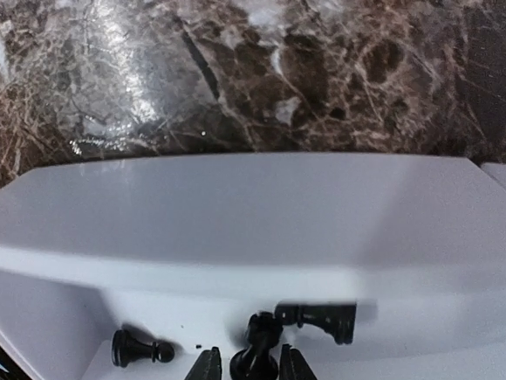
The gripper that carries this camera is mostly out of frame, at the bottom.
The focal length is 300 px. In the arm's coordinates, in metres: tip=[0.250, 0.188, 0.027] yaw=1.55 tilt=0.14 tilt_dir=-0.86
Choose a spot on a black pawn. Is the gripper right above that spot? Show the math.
Black pawn: pixel (128, 349)
Where the gripper would land: (253, 341)
Gap right in the picture ≈ -0.049 m
Gap up in the picture ≈ -0.007 m
Picture right, in the arm's axes = (cos(yaw), sin(yaw)) = (cos(1.55), sin(1.55)) = (0.021, 1.000)
Picture up, in the arm's axes = (-sin(yaw), cos(yaw)) = (-1.000, 0.021)
Move = gap right × picture right + gap up × picture up = -0.049 × (0.021, 1.000) + (-0.007) × (-1.000, 0.021) = (0.006, -0.049) m
New position = tip + move = (0.250, 0.188) + (0.006, -0.049) = (0.256, 0.139) m
Distance to move = √(0.006² + (-0.049)²) = 0.049 m
Lined up (within 0.02 m)? 0.049 ≥ 0.02, so no
